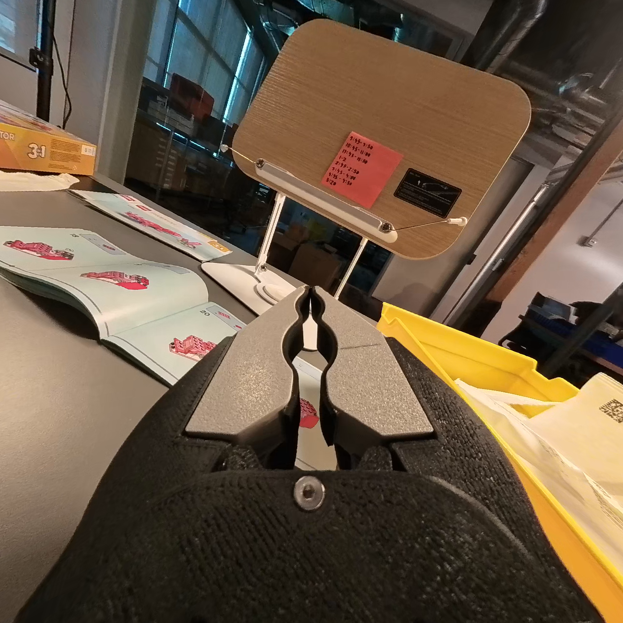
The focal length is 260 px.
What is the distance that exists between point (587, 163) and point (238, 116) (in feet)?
17.016

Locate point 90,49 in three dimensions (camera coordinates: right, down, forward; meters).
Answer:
(-2.023, -2.403, 2.395)

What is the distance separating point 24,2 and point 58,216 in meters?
3.567

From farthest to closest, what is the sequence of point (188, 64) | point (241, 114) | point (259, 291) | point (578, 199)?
point (241, 114), point (188, 64), point (578, 199), point (259, 291)

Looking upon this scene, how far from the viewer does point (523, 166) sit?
10.852 feet

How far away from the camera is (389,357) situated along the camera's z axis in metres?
0.087

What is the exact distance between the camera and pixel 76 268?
239 mm

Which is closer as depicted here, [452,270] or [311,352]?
[311,352]

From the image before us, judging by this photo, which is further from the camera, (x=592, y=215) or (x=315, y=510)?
(x=592, y=215)

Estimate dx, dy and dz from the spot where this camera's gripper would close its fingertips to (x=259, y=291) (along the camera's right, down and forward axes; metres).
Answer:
(-0.078, -0.016, 0.237)

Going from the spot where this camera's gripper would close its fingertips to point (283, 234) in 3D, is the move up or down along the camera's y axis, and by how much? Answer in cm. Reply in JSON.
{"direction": "up", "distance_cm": 86.9}

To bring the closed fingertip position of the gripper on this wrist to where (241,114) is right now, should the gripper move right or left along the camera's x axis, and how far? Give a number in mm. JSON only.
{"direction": "left", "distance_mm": 1332}

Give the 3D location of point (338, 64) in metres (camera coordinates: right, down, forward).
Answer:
(0.036, -0.333, 0.353)

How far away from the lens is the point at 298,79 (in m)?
0.365

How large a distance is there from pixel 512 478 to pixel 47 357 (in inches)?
9.30

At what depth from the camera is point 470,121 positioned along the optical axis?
0.314m

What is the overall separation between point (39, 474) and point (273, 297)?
297 millimetres

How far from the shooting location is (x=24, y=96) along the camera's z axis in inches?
90.66

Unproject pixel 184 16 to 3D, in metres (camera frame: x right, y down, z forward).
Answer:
(-1.587, -3.700, 3.273)

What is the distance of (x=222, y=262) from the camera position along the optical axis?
454mm

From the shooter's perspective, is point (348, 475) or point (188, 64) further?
point (188, 64)

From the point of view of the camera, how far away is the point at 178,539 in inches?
1.75

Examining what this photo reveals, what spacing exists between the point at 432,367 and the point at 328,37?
45.6cm

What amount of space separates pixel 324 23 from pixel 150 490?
53.3cm

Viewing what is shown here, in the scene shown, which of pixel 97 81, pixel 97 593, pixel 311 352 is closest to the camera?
pixel 97 593

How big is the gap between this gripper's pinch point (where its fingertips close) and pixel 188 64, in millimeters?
5112

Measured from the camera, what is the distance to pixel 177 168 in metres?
3.481
